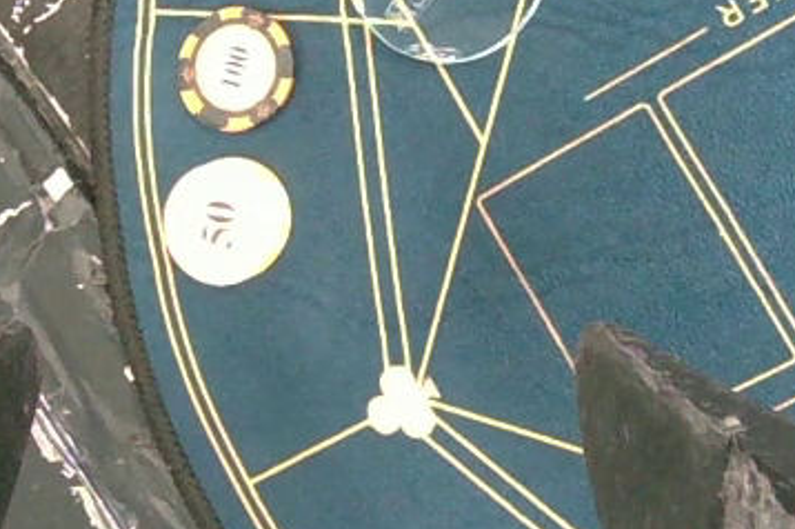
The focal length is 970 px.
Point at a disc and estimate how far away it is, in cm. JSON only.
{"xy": [227, 201], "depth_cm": 31.7}
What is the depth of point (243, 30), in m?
0.316
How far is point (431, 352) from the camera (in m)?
0.312
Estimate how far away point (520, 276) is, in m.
0.303
